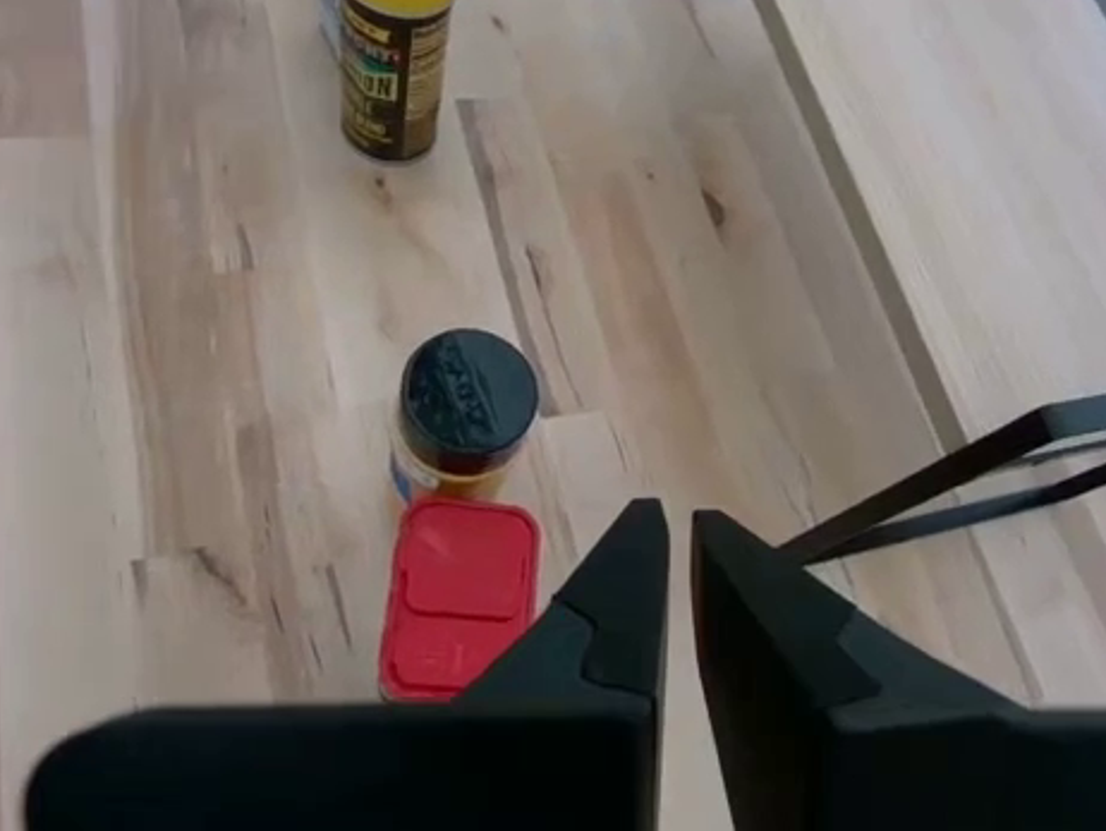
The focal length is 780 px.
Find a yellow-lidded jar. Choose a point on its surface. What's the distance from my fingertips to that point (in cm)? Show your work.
Where the fingertips would meet: at (681, 539), depth ~ 10.9 cm
Yellow-lidded jar: at (403, 135), depth ~ 39.2 cm
Forward = object depth - fingertip depth = 39.2 - 10.9 = 28.3 cm
Right of the fingertips ~ -11.3 cm
Down from the fingertips ~ -15.6 cm
Straight-line distance = sqrt(forward**2 + right**2 + down**2) = sqrt(28.3**2 + (-11.3)**2 + (-15.6)**2) = 34.2 cm
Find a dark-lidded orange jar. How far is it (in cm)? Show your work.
Position in the image: (468, 408)
Edge pixels: (457, 498), (476, 331)
Apparent size = sqrt((476 - 457)**2 + (498 - 331)**2) = 168 px
Physical size ~ 5.8 cm
Depth = focal length * physical size / apparent size = 780 * 5.8 / 168 = 26.9 cm
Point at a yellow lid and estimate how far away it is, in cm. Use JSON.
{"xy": [415, 3], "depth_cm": 32.0}
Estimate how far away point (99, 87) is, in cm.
37.8
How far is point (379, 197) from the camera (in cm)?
39.8
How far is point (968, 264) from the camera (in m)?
0.29
